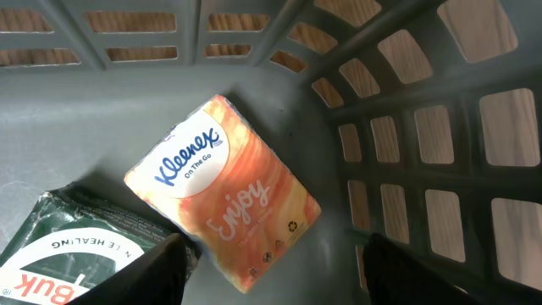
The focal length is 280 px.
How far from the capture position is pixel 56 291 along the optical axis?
0.099 metres

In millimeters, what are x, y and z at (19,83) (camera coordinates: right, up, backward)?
(-105, 29, -112)

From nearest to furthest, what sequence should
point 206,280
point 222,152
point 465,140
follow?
point 465,140, point 222,152, point 206,280

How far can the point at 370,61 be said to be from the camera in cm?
10.8

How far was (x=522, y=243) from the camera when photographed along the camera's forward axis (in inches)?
10.52

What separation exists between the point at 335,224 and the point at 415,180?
2.28 inches

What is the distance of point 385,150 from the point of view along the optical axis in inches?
4.82

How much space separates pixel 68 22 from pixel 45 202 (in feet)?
0.211

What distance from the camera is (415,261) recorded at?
7.2 centimetres

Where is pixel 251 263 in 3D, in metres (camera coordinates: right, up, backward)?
(-0.010, -0.048, -0.119)

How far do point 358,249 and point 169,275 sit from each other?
0.343ft

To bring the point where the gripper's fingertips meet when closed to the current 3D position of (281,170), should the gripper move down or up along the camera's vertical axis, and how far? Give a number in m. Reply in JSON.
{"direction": "up", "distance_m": 0.026}

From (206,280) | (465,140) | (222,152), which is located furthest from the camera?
(206,280)

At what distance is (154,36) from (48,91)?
0.057 meters

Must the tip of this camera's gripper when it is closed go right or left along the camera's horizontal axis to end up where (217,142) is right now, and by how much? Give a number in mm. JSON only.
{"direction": "left", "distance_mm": 22}

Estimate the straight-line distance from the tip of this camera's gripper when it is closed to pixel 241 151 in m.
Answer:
0.043

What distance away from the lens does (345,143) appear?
14.6cm

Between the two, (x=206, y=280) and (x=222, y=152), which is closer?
(x=222, y=152)

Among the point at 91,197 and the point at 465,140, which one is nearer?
the point at 465,140

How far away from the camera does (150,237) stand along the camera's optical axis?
11.1cm

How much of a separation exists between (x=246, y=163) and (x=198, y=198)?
0.025 meters

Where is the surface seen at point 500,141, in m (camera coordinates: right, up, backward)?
(0.214, 0.011, -0.257)

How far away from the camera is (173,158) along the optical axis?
0.108m

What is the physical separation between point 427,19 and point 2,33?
0.431 ft

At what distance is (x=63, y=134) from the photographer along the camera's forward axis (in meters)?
0.119

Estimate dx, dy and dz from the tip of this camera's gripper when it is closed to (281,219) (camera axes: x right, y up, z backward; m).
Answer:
(0.005, 0.004, -0.030)

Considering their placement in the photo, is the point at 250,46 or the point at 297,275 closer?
the point at 250,46
